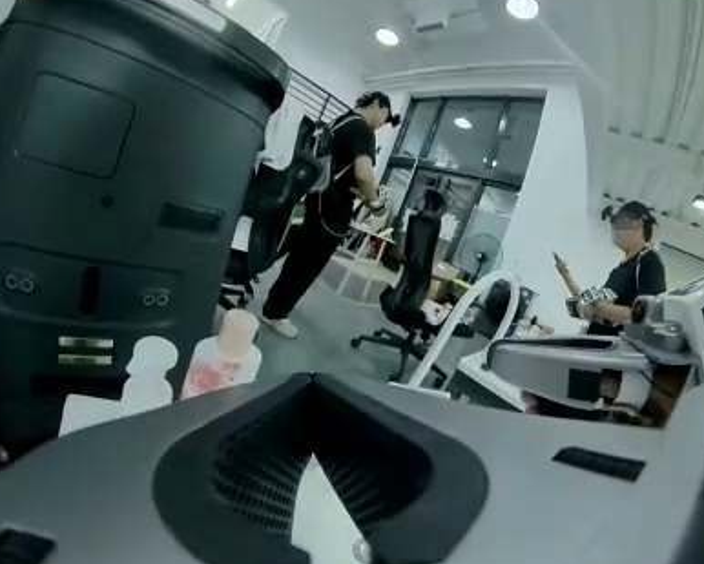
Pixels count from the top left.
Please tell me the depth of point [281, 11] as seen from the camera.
The camera is 3.96 metres from point [281, 11].
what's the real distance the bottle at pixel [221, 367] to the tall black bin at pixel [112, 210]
Approximately 0.32 metres.
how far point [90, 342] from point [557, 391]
approx 0.61 metres
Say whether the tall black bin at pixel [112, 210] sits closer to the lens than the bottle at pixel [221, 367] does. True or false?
False
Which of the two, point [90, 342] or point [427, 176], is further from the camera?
Point [427, 176] is further.
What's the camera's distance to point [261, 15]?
Around 3.78 metres.
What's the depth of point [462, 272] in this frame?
It's 4.67 metres away.
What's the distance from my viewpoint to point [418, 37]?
4.22 metres.
